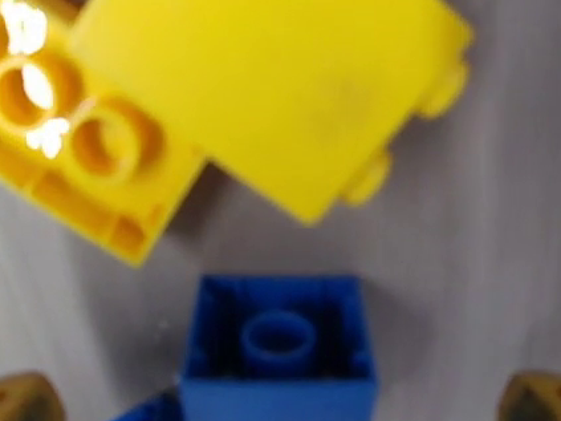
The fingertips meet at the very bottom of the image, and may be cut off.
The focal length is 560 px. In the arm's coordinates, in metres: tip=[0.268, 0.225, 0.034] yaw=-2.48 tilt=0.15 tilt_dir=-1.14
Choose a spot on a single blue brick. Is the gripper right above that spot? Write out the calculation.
Single blue brick: at (279, 393)
Going straight down, the gripper lands at: (301, 412)
Gap right in the picture ≈ -0.004 m
Gap up in the picture ≈ 0.011 m
Picture right, in the arm's axes = (cos(yaw), sin(yaw)) = (cos(-2.48), sin(-2.48)) = (-0.789, -0.614)
Picture up, in the arm's axes = (-sin(yaw), cos(yaw)) = (0.614, -0.789)
Move = gap right × picture right + gap up × picture up = -0.004 × (-0.789, -0.614) + 0.011 × (0.614, -0.789) = (0.010, -0.006) m
Target = tip + move = (0.268, 0.225) + (0.010, -0.006) = (0.278, 0.219) m
Distance to move = √(0.010² + (-0.006)²) = 0.012 m
Lined up (within 0.02 m)? 0.012 < 0.02, so yes
